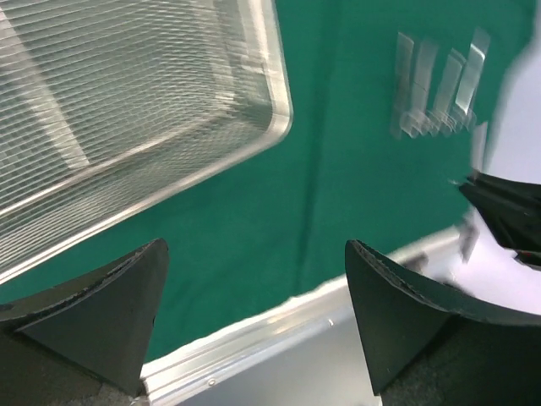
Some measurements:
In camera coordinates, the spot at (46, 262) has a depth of 29 cm.
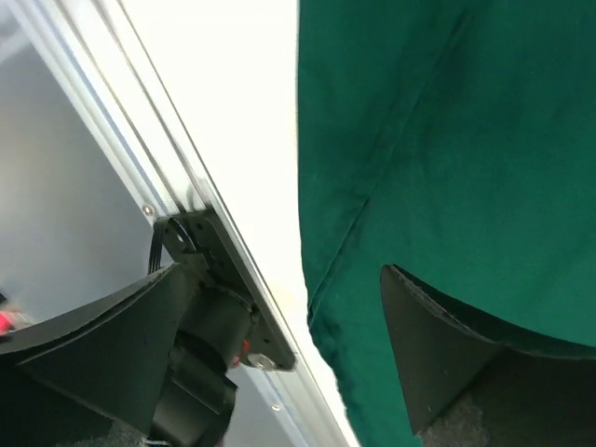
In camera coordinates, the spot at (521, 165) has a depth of 19 cm.
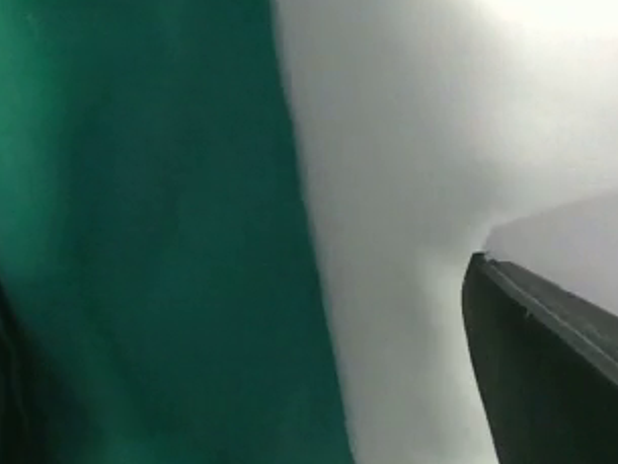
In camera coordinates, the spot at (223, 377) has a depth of 13 cm.
